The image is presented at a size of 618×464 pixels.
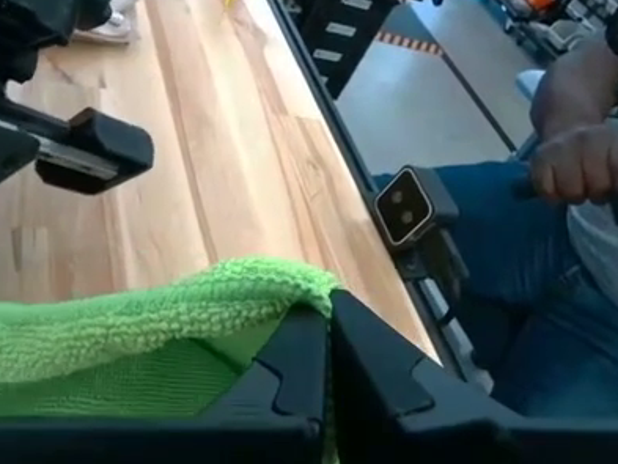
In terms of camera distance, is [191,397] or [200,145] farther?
[200,145]

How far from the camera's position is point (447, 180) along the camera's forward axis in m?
0.960

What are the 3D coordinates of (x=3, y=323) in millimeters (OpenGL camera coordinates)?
(-70, -21, -111)

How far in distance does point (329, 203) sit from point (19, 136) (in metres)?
0.228

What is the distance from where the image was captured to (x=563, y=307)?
81.9cm

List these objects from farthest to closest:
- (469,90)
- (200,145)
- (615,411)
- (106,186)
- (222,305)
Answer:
(469,90) → (615,411) → (200,145) → (106,186) → (222,305)

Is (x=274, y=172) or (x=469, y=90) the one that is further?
(x=469, y=90)

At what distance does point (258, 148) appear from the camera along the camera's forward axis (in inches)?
14.86

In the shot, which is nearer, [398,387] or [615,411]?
[398,387]

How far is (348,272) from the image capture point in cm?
34.0

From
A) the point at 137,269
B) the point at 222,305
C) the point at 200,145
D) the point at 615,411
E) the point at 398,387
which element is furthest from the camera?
the point at 615,411

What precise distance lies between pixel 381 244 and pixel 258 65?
7.79 inches

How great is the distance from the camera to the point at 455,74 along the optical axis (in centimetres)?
266.8

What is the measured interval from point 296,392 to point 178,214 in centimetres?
25.6

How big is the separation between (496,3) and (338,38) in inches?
128.17

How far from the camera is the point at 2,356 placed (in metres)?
0.111

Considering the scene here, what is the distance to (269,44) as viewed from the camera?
47.7 cm

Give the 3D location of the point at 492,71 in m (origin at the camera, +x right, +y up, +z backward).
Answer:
(1.006, 0.883, -2.866)

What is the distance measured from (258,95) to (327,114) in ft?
0.219

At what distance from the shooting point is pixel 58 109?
1.025 ft

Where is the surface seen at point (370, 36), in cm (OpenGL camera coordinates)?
(9.1, 29.5, -77.5)

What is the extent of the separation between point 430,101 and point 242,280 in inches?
95.22

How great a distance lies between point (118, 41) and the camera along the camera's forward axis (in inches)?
14.87
